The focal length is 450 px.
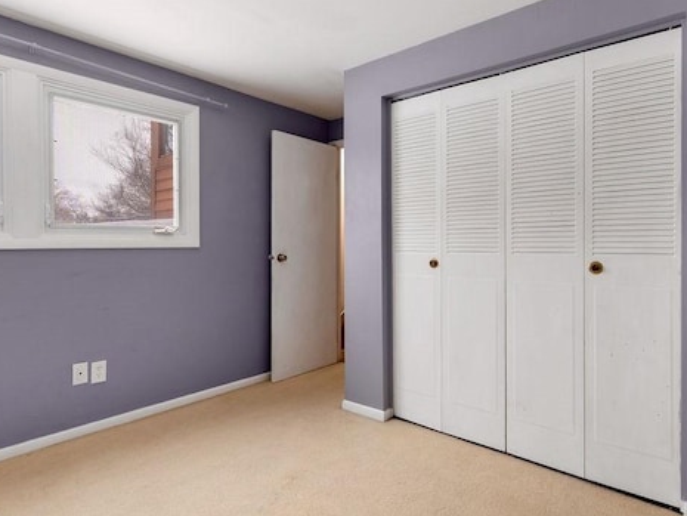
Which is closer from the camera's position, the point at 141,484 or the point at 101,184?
the point at 141,484

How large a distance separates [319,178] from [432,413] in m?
2.17

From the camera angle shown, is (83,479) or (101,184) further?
(101,184)

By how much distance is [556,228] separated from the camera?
2.10 meters

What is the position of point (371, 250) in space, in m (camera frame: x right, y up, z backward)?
(0.18, 0.05, -2.82)

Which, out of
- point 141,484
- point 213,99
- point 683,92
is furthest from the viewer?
point 213,99

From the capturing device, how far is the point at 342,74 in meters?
3.00

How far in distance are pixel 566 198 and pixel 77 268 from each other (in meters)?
2.61

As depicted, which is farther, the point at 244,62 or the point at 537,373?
the point at 244,62

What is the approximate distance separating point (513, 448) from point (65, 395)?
7.92ft

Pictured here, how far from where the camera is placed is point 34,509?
1.93 m

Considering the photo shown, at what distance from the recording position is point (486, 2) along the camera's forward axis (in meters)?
2.06

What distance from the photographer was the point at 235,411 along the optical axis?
2.99 m

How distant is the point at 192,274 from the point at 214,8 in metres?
1.70

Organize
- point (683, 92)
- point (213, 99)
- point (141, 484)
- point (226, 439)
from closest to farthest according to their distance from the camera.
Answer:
point (683, 92)
point (141, 484)
point (226, 439)
point (213, 99)

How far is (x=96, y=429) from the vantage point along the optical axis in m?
2.70

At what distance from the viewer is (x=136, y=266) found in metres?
2.86

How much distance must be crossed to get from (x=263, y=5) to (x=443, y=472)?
2.37 metres

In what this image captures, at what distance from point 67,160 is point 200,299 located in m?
1.19

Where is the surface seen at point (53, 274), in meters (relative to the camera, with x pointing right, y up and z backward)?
(-1.56, -0.08, -2.50)

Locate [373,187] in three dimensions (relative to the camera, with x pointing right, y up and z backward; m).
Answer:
(0.19, 0.44, -2.78)

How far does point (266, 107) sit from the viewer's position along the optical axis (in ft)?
11.8

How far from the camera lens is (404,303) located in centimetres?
276
